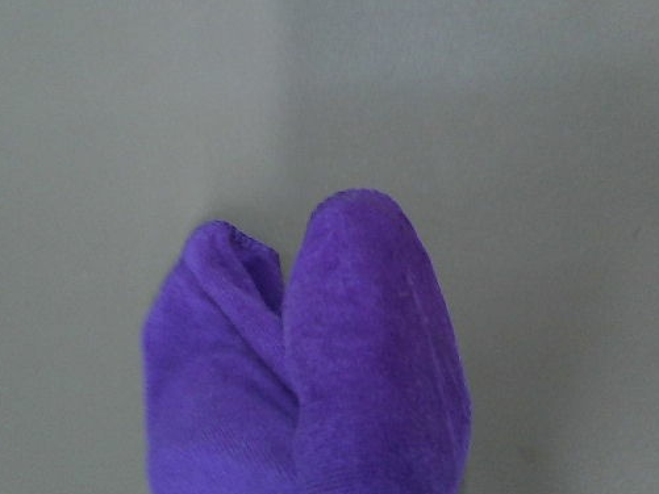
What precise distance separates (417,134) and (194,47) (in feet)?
0.360

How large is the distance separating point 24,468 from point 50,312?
7.8 centimetres

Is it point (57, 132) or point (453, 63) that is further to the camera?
point (57, 132)

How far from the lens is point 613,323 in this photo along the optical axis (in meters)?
0.251

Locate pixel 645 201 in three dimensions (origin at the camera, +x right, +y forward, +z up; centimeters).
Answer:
(12.6, 24.7, 1.8)

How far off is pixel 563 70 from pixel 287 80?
116 mm

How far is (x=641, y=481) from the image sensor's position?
0.251 meters

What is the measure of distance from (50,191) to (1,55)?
0.072 metres

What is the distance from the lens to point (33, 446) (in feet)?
0.961

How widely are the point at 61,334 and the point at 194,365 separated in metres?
0.080

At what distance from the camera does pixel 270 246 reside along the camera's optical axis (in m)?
0.272

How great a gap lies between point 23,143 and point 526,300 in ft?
0.801

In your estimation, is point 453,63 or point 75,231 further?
point 75,231

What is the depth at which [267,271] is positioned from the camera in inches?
10.59

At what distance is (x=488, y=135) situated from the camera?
256 mm

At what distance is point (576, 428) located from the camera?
25.4cm

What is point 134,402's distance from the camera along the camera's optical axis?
0.283 metres

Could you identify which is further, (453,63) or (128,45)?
(128,45)

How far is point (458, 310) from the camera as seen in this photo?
0.260 m

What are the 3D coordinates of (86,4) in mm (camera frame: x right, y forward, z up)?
(-116, 282, 116)

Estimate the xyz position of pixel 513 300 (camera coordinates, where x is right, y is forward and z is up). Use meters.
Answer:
(0.076, 0.257, -0.022)
